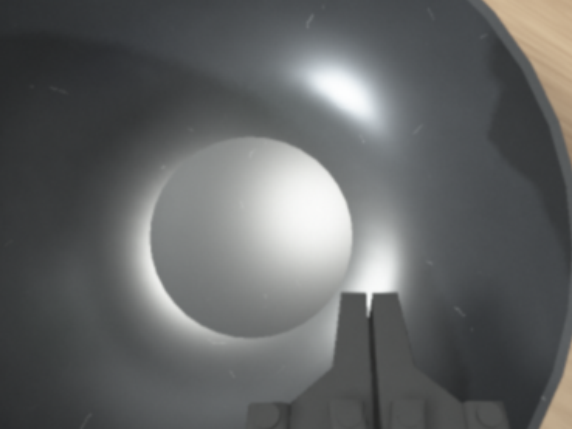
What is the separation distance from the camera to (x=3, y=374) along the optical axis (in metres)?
0.174

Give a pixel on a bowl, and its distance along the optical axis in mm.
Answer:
(182,226), 202 mm

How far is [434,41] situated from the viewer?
147 mm

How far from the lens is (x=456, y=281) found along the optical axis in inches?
6.68

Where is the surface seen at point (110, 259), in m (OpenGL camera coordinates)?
(-0.066, -0.017, -0.201)

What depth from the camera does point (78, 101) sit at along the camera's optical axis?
0.183 m

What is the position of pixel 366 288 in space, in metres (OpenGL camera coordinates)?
(0.033, -0.029, -0.193)

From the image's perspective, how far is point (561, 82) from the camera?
19.0cm

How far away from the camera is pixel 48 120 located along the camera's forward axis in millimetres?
181

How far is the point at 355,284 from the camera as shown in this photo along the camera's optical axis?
0.195 meters

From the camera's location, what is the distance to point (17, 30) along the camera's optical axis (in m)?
0.158
